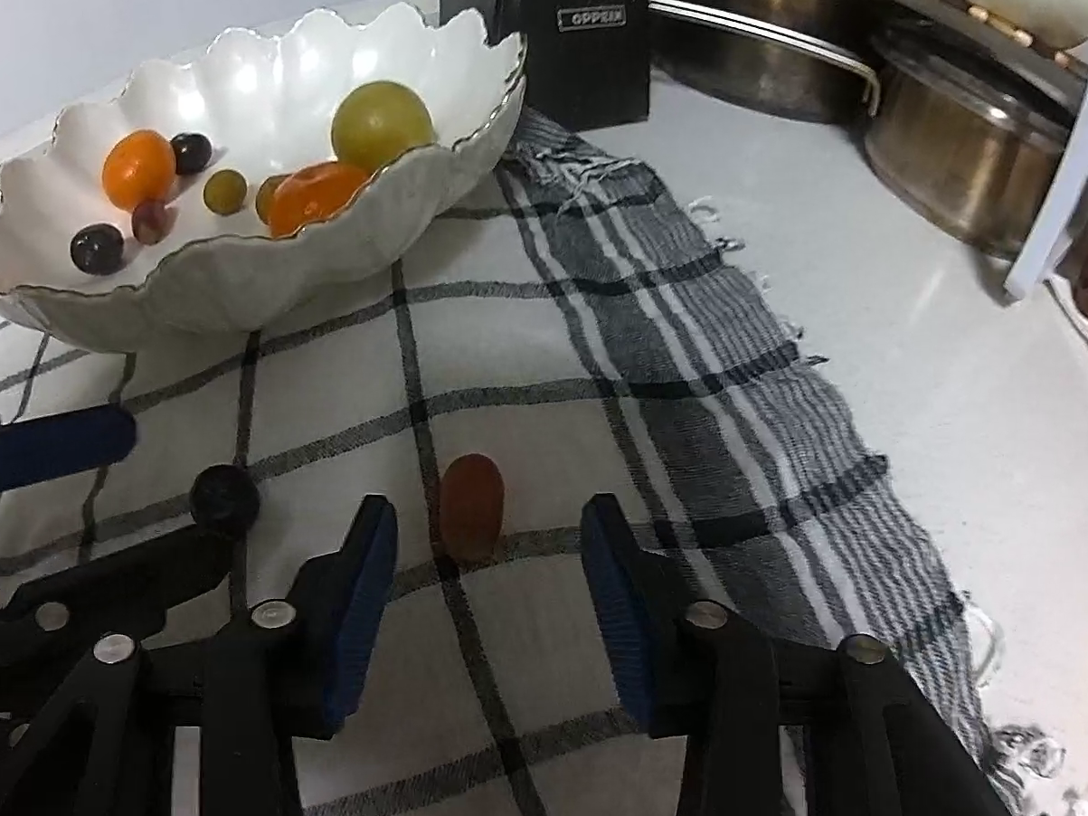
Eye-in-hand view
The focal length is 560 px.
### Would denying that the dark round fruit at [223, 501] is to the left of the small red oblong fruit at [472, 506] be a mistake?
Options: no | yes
yes

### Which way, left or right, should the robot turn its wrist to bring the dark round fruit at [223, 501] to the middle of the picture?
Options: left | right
left

